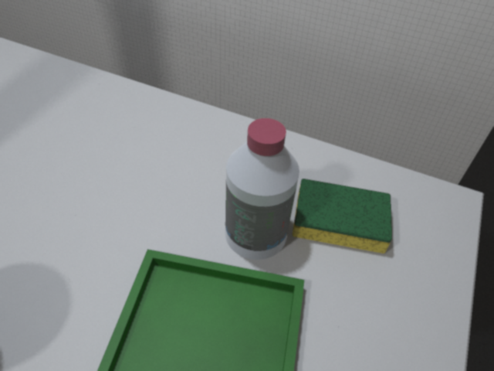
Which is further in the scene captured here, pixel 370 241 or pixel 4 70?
pixel 4 70

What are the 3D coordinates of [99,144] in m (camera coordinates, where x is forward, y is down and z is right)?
(0.514, -0.048, -0.173)

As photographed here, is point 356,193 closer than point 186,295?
No

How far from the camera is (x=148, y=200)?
0.461 meters

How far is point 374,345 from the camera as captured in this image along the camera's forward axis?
36.9 cm

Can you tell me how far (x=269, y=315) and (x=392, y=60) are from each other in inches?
15.72

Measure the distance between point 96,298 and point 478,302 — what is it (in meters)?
1.280

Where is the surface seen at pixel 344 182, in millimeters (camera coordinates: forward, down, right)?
(492, -3, 110)

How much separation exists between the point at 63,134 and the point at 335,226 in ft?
1.102

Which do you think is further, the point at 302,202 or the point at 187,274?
the point at 302,202

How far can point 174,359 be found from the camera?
350mm

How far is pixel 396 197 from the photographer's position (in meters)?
0.481

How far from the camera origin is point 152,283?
1.293 feet

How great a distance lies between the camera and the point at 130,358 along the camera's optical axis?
1.147 ft

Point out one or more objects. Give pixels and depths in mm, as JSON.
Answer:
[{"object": "bottle", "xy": [260, 192], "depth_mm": 348}]

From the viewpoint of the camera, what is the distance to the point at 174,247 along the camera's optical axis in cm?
42.4

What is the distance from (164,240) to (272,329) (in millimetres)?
136

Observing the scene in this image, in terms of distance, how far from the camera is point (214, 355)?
0.354 meters
